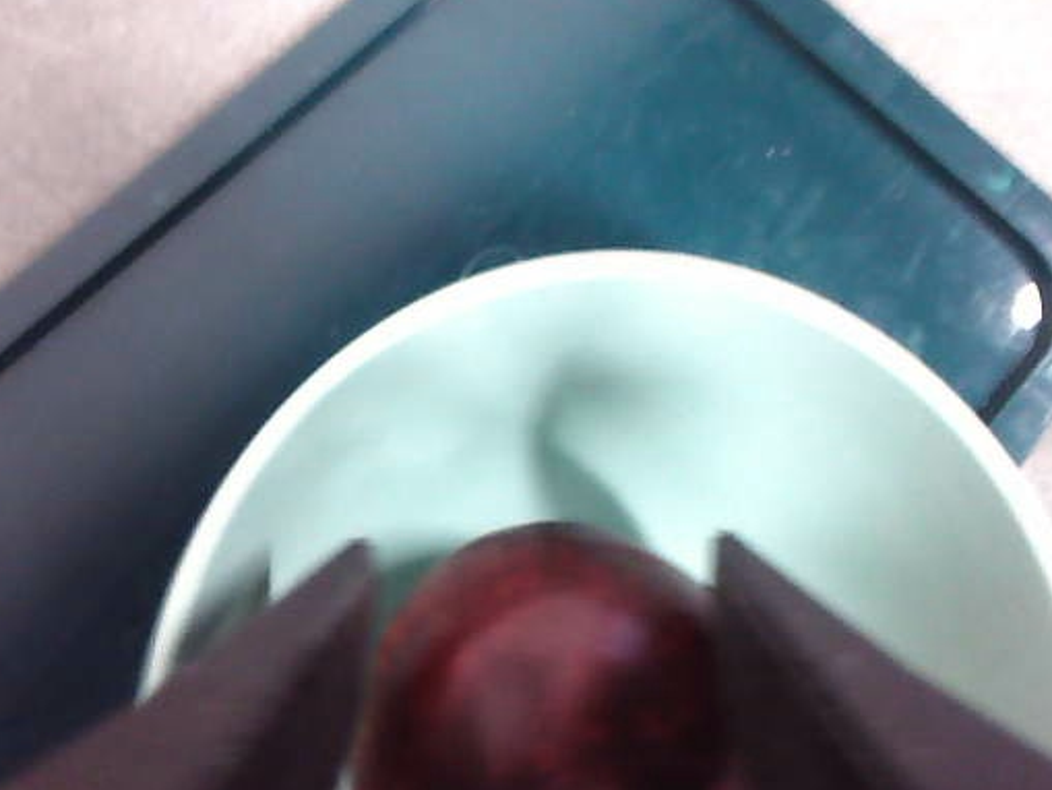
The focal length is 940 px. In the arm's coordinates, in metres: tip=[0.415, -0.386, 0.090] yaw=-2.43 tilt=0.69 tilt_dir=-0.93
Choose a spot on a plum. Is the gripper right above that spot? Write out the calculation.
Plum: at (550, 687)
Going straight down, the gripper lands at: (552, 561)
Error right in the picture ≈ -0.001 m
Error up in the picture ≈ -0.015 m
Picture right, in the arm's axes = (cos(yaw), sin(yaw)) = (cos(-2.43), sin(-2.43)) = (-0.757, -0.653)
Picture up, in the arm's axes = (-sin(yaw), cos(yaw)) = (0.653, -0.757)
Move = error right · picture right + error up · picture up = -0.001 · (-0.757, -0.653) + (-0.015) · (0.653, -0.757) = (-0.009, 0.012) m
Target = tip + move = (0.415, -0.386) + (-0.009, 0.012) = (0.406, -0.374) m
Length of the move = √((-0.009)² + 0.012²) = 0.015 m
Lined up (within 0.02 m)? 0.015 < 0.02, so yes
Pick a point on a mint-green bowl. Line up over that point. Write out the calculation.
Mint-green bowl: at (798, 420)
Going straight down, the gripper lands at: (552, 561)
Error right in the picture ≈ 0.038 m
Error up in the picture ≈ 0.021 m
Picture right, in the arm's axes = (cos(yaw), sin(yaw)) = (cos(-2.43), sin(-2.43)) = (-0.757, -0.653)
Picture up, in the arm's axes = (-sin(yaw), cos(yaw)) = (0.653, -0.757)
Move = error right · picture right + error up · picture up = 0.038 · (-0.757, -0.653) + 0.021 · (0.653, -0.757) = (-0.015, -0.041) m
Target = tip + move = (0.415, -0.386) + (-0.015, -0.041) = (0.400, -0.427) m
Length of the move = √((-0.015)² + (-0.041)²) = 0.044 m
Already lined up (within 0.02 m)? 0.044 ≥ 0.02, so no
